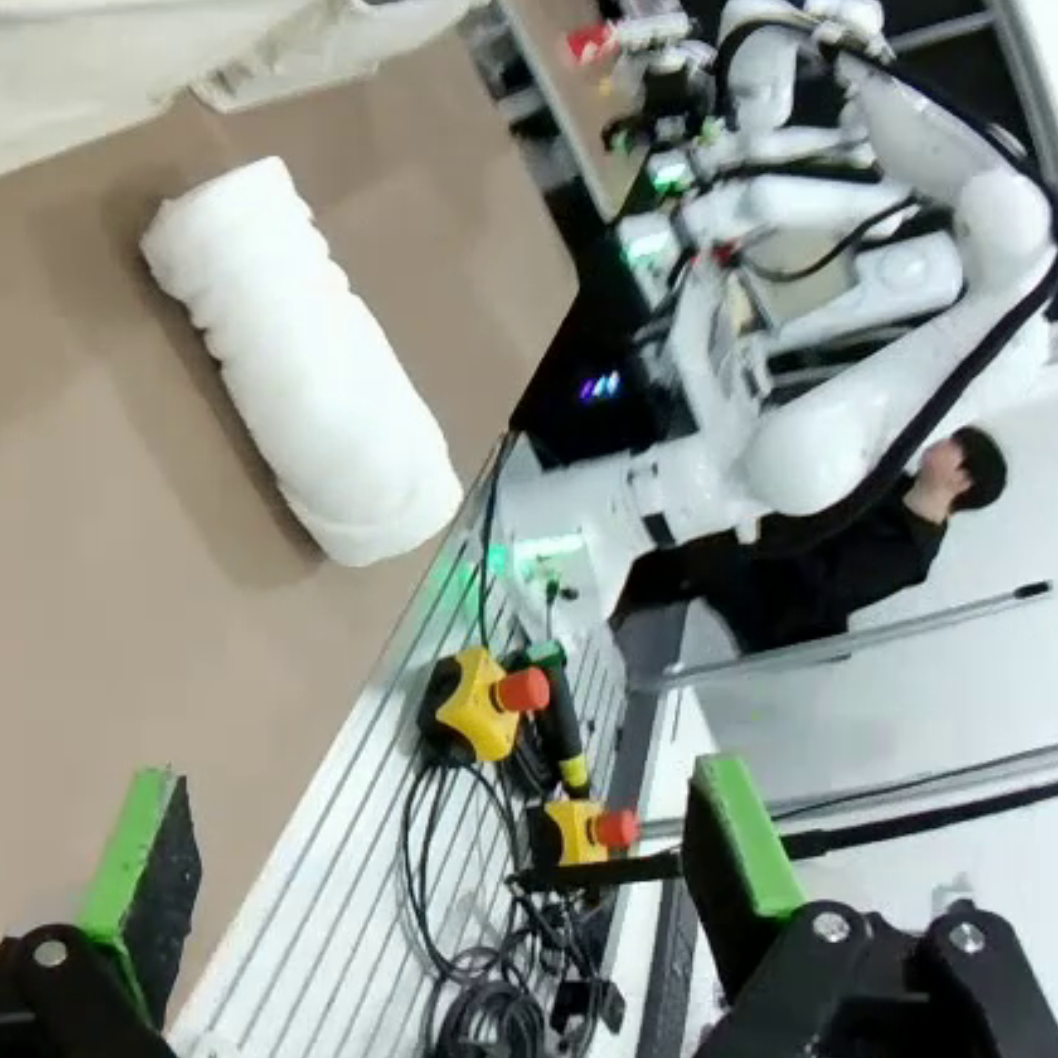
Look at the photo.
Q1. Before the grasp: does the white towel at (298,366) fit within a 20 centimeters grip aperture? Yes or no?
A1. Yes.

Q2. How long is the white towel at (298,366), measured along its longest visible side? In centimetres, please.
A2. Approx. 20.4 centimeters.

